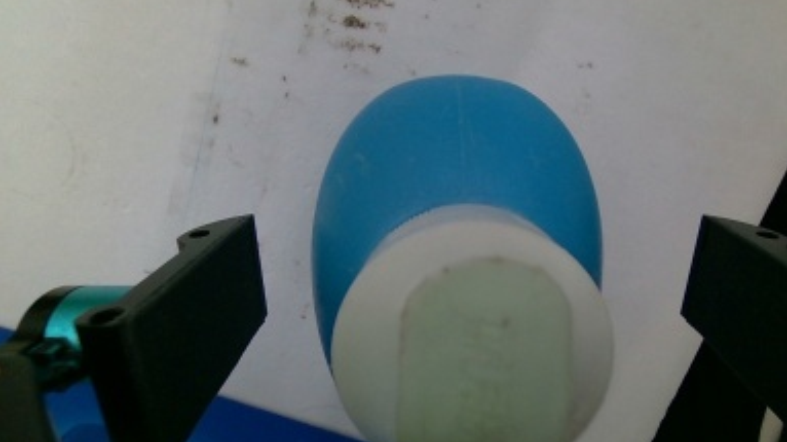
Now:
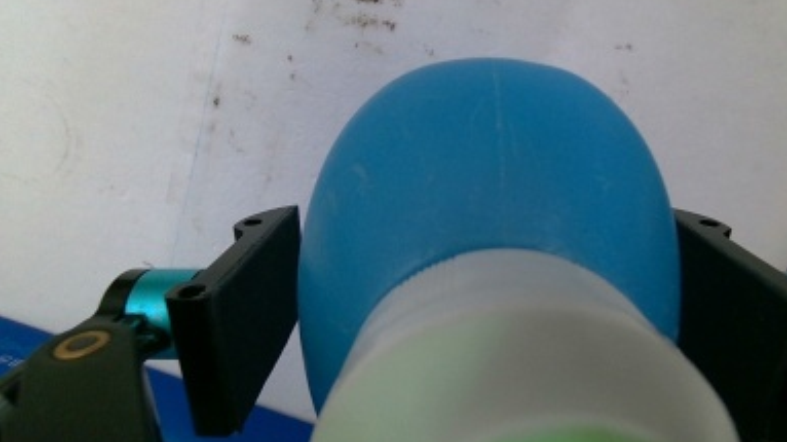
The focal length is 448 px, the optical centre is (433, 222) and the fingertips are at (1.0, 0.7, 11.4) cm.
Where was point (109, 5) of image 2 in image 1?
[117, 32]
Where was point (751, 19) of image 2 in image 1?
[694, 40]
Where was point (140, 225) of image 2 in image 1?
[142, 235]
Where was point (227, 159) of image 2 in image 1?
[225, 172]
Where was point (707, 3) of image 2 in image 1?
[657, 26]
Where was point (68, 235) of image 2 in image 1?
[72, 246]
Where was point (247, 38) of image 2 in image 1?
[244, 60]
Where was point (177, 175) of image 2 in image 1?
[178, 188]
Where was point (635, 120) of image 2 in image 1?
[599, 130]
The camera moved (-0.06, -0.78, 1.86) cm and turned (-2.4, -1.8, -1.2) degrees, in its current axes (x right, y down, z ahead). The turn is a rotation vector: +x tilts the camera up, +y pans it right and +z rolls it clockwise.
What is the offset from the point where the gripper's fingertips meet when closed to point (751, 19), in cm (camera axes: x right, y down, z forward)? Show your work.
Match in image 1: (694, 40)
Lens distortion: small
Corrected for the turn = (694, 40) rotated by (2.4, 1.8, 1.2) degrees = (722, 20)
Shift in x = 722 − 751 = -29 px
Pixels from centre = 722 − 433 = 289 px
Depth = (focal length × move right − pixels from centre × move ahead) / shift = (448 × (-0.06) − 289 × 1.86) / (-29) = (-26.88 − 537.54) / (-29) = -564.42 / (-29) = 19.5 cm
Right of the camera ≈ 14.0 cm
Down from the camera ≈ -8.9 cm
Offset = (right, down, depth) − fingertips = (14.0, -8.9, 19.5) − (1.0, 0.7, 11.4) = (13.0, -9.6, 8.1) cm
Is that point where the fingertips would close? no
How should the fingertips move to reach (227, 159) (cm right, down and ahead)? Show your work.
Match in image 1: (225, 172)
Lens distortion: small
Corrected for the turn = (225, 172) rotated by (2.4, 1.8, 1.2) degrees = (242, 150)
Shift in x = 242 − 227 = 15 px
Pixels from centre = 242 − 433 = -191 px
Depth = (focal length × move right − pixels from centre × move ahead) / shift = (448 × (-0.06) − (-191) × 1.86) / 15 = (-26.88 − (-355.26)) / 15 = 328.38 / 15 = 21.9 cm
Right of the camera = (x − centre x) × depth / focal length = (227 − 433) × 21.9 / 448 = -10.1 cm
Down from the camera = (y − centre y) × depth / focal length = (159 − 222) × 21.9 / 448 = -3.1 cm
Offset = (right, down, depth) − fingertips = (-10.1, -3.1, 21.9) − (1.0, 0.7, 11.4) = (-11.1, -3.8, 10.5) cm
Is that point where the fingertips would close? no
